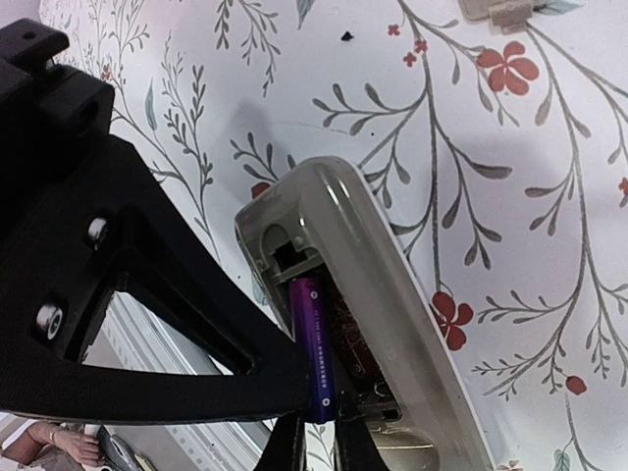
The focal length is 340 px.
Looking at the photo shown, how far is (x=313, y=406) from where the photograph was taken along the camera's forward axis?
85mm

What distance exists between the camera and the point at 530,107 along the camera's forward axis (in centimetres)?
6.8

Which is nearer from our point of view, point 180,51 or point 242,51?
point 242,51

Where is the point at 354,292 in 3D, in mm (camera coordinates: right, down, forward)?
(11, 17, 93)

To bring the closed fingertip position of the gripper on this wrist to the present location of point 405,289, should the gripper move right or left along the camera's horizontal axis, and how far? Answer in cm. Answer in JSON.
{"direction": "right", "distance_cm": 2.4}

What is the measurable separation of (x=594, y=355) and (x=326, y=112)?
110 mm

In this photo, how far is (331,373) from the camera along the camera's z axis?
92 millimetres

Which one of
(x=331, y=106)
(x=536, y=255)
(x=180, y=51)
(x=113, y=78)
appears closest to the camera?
(x=536, y=255)

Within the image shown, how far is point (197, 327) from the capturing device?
88 millimetres

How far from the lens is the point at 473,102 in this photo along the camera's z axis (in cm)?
7.6

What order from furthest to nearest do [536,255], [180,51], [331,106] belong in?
[180,51], [331,106], [536,255]

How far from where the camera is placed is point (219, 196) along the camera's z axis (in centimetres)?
13.6

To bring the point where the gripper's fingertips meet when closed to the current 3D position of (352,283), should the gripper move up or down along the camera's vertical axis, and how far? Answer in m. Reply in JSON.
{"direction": "up", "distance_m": 0.038}

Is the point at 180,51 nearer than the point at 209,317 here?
No

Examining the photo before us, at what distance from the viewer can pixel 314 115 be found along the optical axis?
103mm

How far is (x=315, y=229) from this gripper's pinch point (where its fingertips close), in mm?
54

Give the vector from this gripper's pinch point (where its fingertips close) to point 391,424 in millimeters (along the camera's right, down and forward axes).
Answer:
(24, 13, 6)

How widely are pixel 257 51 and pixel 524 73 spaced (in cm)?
8.9

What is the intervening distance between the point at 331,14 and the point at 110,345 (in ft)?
1.102

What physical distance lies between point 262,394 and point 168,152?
0.412 feet

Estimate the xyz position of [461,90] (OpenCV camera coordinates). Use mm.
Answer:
(38, -37, 77)

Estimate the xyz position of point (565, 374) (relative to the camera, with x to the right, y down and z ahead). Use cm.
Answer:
(7.4, 4.2, 7.4)

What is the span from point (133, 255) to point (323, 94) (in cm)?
7.4

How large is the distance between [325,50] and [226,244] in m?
0.088

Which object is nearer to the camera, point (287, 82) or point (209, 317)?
point (209, 317)

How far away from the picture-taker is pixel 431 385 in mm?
91

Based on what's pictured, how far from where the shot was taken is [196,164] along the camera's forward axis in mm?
140
